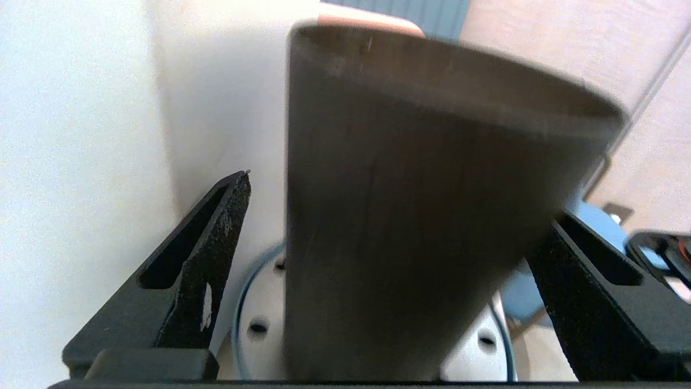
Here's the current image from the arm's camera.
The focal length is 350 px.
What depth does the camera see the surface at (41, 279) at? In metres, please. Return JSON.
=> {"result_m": 0.122}
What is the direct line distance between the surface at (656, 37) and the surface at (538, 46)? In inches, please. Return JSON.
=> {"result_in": 11.2}
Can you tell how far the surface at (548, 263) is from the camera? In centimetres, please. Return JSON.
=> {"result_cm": 10.2}
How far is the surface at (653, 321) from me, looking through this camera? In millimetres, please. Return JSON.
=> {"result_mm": 74}
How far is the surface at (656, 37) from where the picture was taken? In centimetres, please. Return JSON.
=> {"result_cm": 91.4}
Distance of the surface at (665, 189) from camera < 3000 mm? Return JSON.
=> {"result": true}
